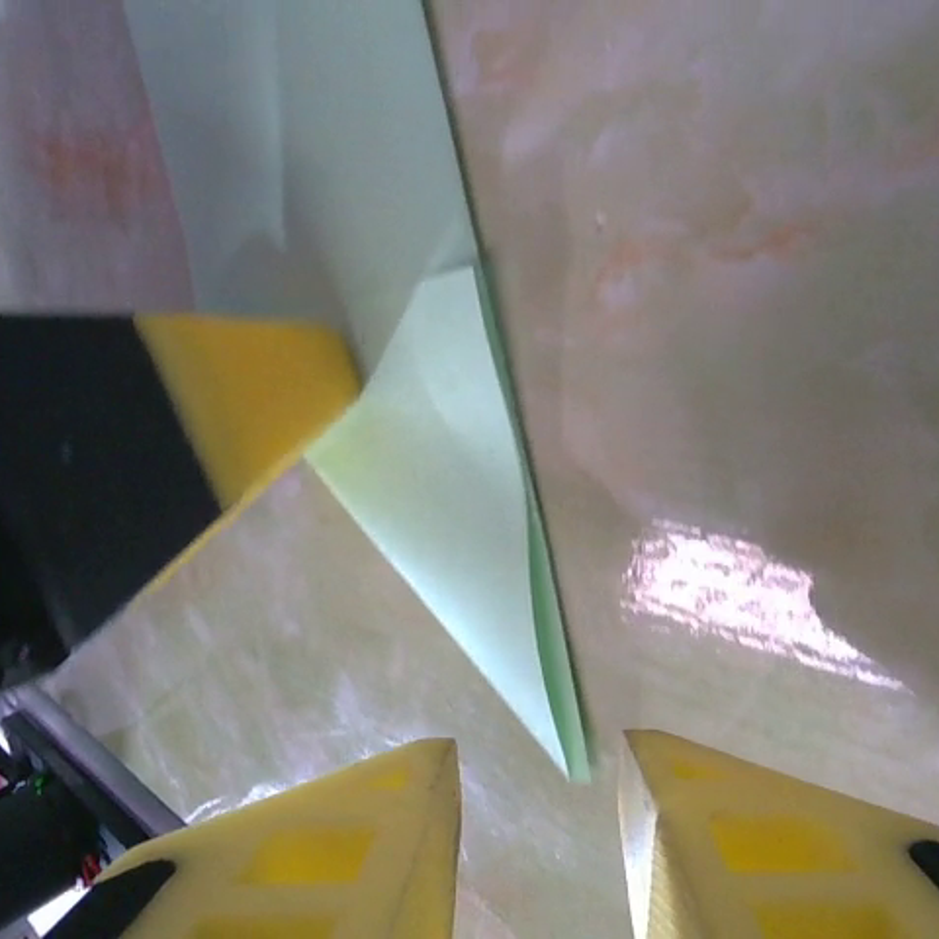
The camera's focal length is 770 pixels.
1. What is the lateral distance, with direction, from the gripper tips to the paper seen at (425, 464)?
2 cm left
